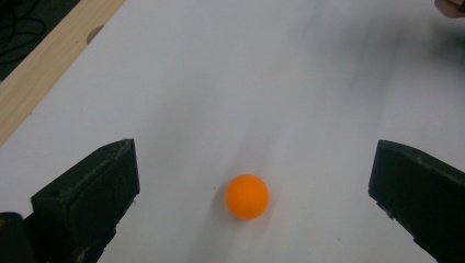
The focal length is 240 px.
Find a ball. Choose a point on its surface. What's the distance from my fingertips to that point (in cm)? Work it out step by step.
Where the fingertips would meet: pixel (252, 147), depth ≈ 11.4 cm
Ball: pixel (247, 196), depth ≈ 20.7 cm
Ahead = object depth − fingertip depth = 20.7 − 11.4 = 9.3 cm
Right of the fingertips ≈ 0.3 cm
Down from the fingertips ≈ 4.9 cm
Total distance = √(ahead² + right² + down²) = √(9.3² + 0.3² + 4.9²) = 10.5 cm
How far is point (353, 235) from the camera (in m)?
0.223
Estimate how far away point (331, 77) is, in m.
0.296
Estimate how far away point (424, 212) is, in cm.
6.7
